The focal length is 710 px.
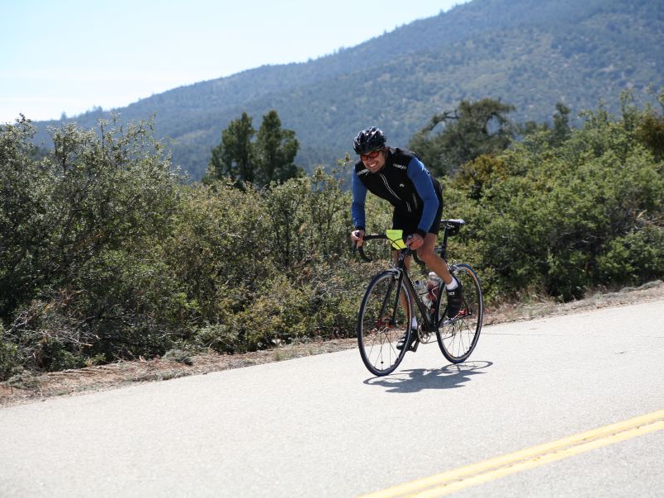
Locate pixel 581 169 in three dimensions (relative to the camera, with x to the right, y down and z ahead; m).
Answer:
(6.20, -1.97, 17.64)

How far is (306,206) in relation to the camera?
467 inches

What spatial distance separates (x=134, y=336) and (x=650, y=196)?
12562 millimetres

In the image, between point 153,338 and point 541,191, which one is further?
point 541,191

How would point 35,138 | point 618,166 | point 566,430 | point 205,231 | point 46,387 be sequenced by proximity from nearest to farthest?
point 566,430, point 46,387, point 35,138, point 205,231, point 618,166

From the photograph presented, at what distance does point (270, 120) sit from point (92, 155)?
56654 mm

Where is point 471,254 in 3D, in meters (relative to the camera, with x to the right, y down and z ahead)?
(3.02, 0.12, 15.35)

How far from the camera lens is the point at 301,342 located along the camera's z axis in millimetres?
9559

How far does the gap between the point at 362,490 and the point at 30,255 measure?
19.8 feet

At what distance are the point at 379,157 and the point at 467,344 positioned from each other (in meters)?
2.21

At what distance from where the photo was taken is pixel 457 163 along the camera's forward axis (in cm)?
7508

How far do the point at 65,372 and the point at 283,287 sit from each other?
3777mm

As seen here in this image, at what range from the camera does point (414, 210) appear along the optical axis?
6.58 m

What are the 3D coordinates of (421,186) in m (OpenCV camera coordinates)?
(0.80, -0.56, 6.35)

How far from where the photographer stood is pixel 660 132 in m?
22.9

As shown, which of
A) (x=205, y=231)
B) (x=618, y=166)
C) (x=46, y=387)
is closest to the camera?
(x=46, y=387)

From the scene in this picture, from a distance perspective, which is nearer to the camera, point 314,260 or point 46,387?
point 46,387

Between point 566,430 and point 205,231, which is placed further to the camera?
point 205,231

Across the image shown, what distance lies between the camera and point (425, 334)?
670cm

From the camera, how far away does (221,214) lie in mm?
11177

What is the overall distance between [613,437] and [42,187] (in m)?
6.87

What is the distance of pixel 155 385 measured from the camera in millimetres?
6434

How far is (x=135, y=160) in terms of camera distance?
1003 centimetres
